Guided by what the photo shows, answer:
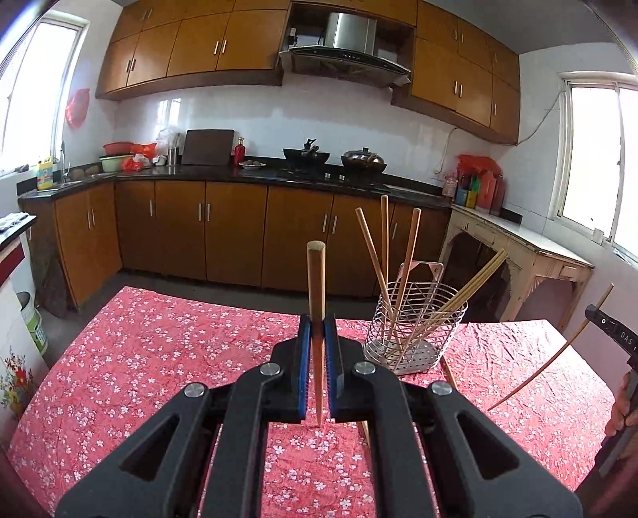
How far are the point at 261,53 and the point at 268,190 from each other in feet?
3.179

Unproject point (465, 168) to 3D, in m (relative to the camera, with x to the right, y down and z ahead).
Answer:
(1.288, -0.789, 1.772)

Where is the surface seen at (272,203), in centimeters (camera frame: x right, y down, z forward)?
(-26.4, -32.2, 137.9)

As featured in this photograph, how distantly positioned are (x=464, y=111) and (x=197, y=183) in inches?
75.83

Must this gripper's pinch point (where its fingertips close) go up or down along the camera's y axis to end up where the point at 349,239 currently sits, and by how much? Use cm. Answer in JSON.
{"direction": "up", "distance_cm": 15.5}

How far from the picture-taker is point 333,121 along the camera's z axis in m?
1.711

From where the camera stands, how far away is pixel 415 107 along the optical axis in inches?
61.50

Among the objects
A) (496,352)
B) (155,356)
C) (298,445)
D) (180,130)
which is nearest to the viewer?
(298,445)

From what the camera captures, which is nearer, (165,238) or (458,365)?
(458,365)

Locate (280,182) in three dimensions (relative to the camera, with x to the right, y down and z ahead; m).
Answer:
(-0.216, -0.430, 1.335)

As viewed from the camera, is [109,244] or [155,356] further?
[109,244]

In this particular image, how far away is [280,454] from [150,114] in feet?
8.089

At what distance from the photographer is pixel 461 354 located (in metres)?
0.404

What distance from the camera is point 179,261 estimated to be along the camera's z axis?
1487mm

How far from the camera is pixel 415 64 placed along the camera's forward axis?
3.973ft

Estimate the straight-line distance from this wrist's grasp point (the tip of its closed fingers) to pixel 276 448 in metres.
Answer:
0.209

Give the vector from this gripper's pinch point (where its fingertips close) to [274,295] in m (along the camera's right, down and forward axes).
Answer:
(-0.292, 0.209, 1.499)

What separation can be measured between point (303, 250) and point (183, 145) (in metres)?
1.360

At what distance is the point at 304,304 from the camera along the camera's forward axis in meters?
1.592

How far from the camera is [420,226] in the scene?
148.8 centimetres

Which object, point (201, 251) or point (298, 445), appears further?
point (201, 251)

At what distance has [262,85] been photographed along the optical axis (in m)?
1.552

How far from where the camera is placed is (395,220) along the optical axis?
1467 millimetres

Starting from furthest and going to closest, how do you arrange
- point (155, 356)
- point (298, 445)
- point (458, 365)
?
point (458, 365) > point (155, 356) > point (298, 445)

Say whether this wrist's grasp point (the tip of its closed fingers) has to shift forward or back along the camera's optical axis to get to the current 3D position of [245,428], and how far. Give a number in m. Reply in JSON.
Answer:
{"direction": "back", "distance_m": 0.081}

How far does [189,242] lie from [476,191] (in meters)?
2.250

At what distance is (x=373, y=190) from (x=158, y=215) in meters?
1.388
